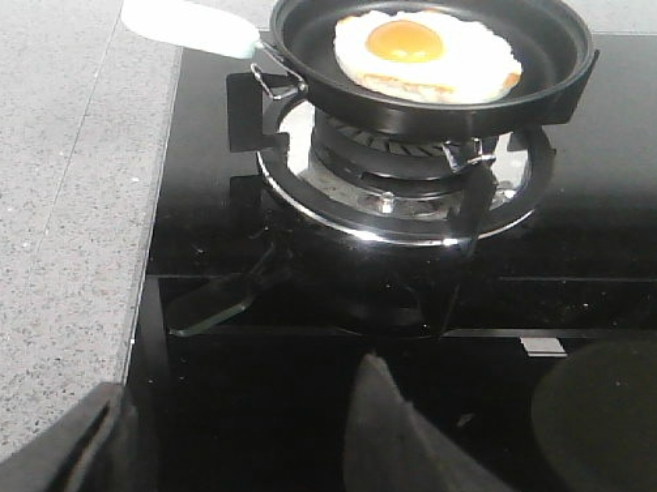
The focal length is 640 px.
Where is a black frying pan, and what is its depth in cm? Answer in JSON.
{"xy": [549, 38], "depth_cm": 35.6}
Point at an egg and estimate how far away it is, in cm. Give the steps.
Position in the image: (425, 55)
Edge pixels: (334, 52), (515, 60)
Size in pixels = sqrt((515 - 334)**2 + (60 - 52)**2) = 181 px
True size ~ 9.5 cm
Depth = focal length * true size / size in pixels = 640 * 9.5 / 181 = 33.6 cm
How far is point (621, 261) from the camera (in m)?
0.339
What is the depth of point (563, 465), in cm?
25.8
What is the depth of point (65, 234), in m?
0.359
